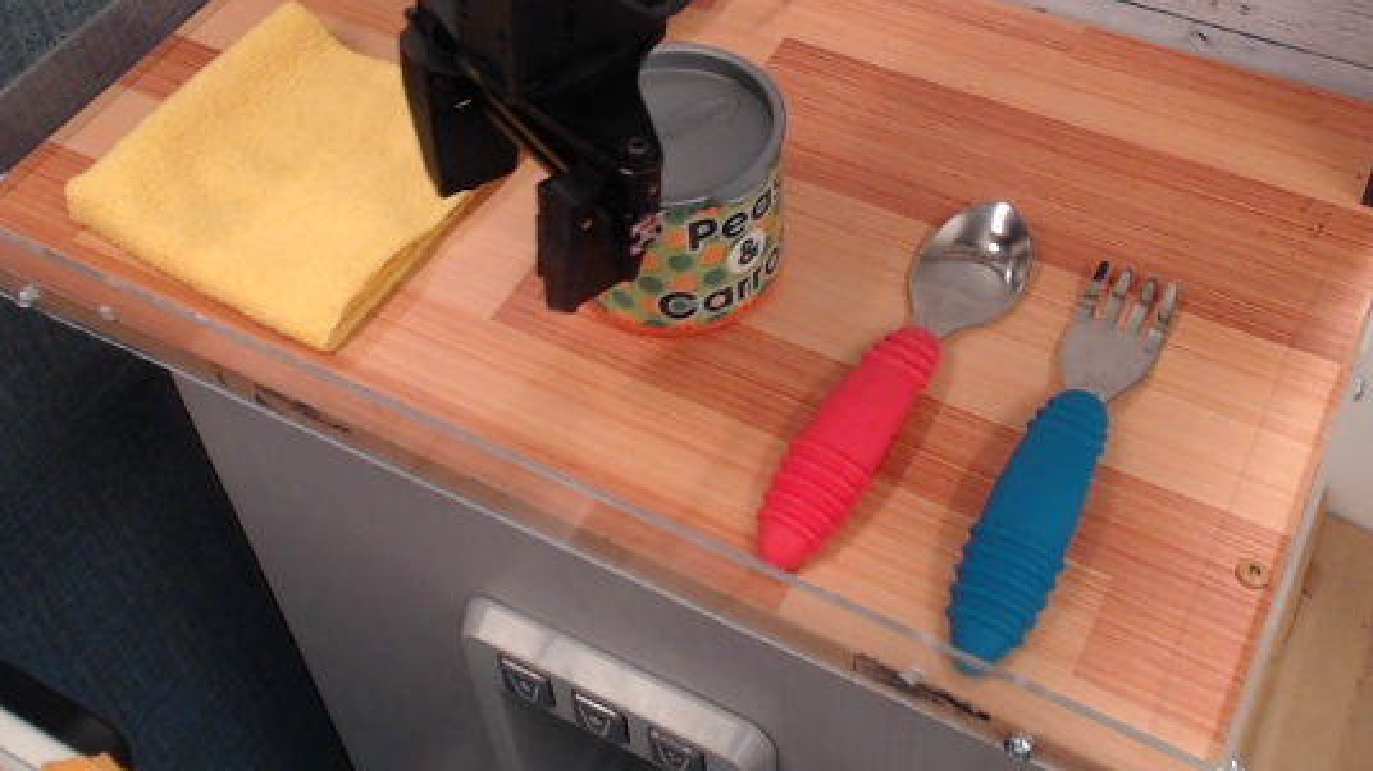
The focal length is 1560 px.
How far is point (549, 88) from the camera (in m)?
0.376
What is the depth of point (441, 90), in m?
0.414
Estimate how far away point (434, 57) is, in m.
0.409
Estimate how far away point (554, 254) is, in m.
0.390
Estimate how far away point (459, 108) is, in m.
0.427
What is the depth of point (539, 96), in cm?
37.4
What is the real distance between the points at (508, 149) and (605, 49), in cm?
7.4
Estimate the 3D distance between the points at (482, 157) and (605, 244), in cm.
5.9
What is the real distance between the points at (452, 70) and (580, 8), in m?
0.058
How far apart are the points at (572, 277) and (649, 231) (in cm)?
2.7
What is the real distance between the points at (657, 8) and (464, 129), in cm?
7.4
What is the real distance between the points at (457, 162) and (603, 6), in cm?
8.4
